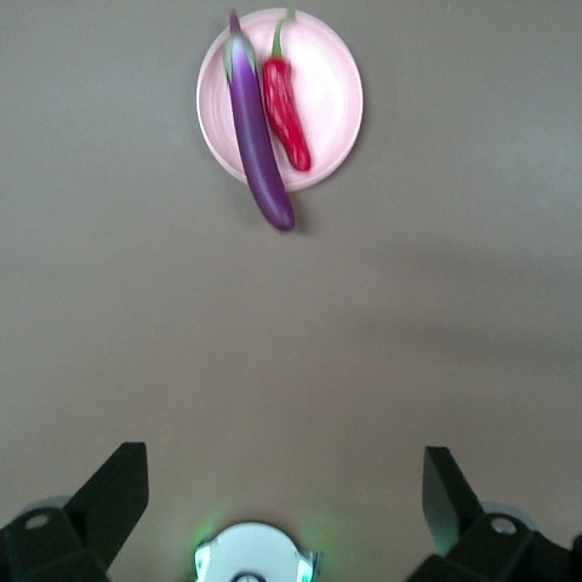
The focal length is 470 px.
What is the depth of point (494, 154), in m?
0.591
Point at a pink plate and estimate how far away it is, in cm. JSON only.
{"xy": [326, 78], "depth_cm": 56.4}
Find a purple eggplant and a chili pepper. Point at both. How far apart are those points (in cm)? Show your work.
Purple eggplant: at (243, 69), depth ≈ 52.0 cm
Chili pepper: at (278, 72), depth ≈ 53.4 cm
Gap in the image plane ≈ 3.8 cm
Depth gap = 53.4 - 52.0 = 1.4 cm
Total distance = sqrt(gap in the image plane^2 + depth gap^2) = sqrt(3.8^2 + 1.4^2) = 4.0 cm
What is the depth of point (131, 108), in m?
0.585
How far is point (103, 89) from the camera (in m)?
0.580
